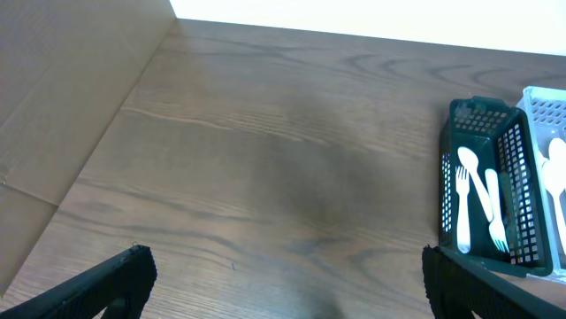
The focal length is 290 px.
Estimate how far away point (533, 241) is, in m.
0.420
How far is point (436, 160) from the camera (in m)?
0.565
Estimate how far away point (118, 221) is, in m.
0.552
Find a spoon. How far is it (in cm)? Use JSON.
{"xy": [469, 159], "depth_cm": 54.6}
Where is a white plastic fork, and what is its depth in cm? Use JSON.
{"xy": [496, 225], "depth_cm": 48.6}
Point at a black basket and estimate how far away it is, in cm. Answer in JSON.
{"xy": [486, 127], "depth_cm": 55.4}
